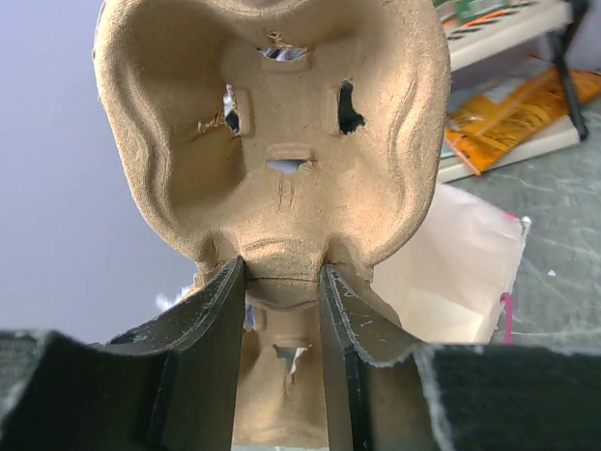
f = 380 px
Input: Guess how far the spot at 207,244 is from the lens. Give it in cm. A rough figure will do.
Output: around 15 cm
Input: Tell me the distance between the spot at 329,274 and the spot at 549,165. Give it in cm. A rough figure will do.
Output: around 63 cm
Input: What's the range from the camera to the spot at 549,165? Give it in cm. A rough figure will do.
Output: around 62 cm
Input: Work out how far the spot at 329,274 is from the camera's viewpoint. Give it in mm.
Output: around 136 mm
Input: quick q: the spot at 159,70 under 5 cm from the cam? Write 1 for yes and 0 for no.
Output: 0
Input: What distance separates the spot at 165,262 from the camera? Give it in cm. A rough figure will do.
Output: around 76 cm
